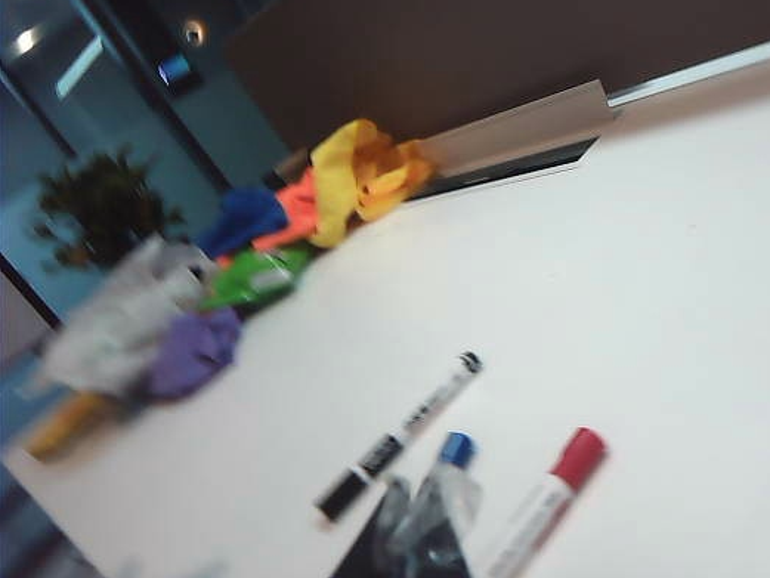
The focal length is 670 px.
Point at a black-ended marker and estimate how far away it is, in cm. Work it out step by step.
Pixel: (358, 476)
Edge pixels: (323, 512), (475, 357)
Apparent size = sqrt((475 - 323)^2 + (512 - 357)^2) = 217 px
True size: about 14.2 cm
Distance = focal length * true size / apparent size = 670 * 14.2 / 217 = 43.8 cm
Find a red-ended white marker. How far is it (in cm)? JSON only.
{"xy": [532, 524], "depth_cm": 33.2}
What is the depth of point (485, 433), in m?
0.41
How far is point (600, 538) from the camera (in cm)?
30.3
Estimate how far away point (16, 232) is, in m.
2.85
